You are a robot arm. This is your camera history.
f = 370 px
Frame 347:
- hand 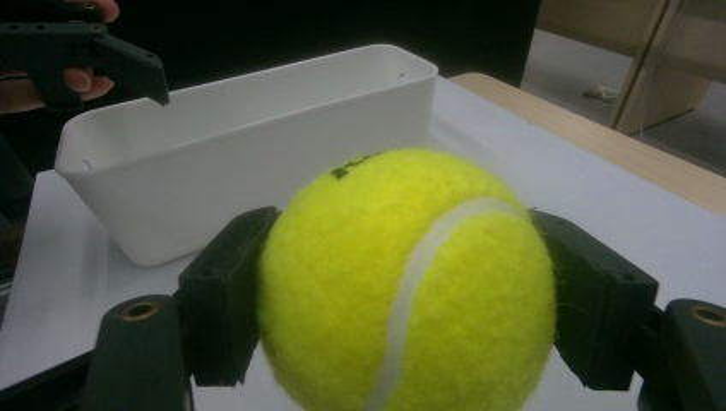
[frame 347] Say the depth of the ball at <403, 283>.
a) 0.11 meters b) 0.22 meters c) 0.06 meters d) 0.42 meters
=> c
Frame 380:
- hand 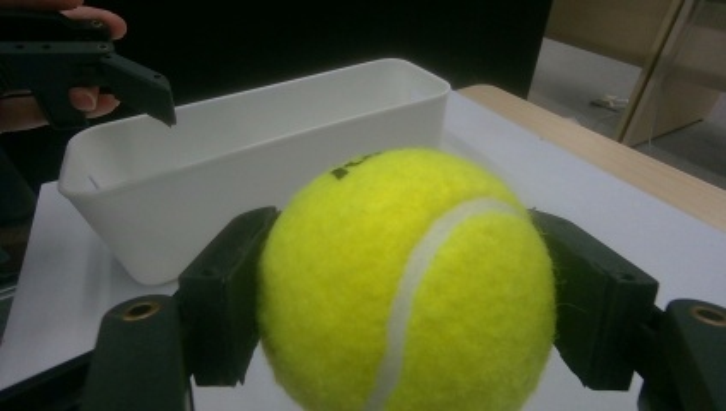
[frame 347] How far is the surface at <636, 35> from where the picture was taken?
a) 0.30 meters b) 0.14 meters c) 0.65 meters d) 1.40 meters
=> d
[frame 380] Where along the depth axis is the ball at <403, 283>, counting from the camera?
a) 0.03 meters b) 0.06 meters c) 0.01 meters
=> b
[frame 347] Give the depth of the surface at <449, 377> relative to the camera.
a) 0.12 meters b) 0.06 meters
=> b
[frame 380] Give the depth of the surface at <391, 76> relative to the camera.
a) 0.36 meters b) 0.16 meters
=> a
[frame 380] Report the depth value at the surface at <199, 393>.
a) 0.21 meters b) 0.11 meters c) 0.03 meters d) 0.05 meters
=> a
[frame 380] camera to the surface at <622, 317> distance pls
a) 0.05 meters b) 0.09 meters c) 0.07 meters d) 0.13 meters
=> c
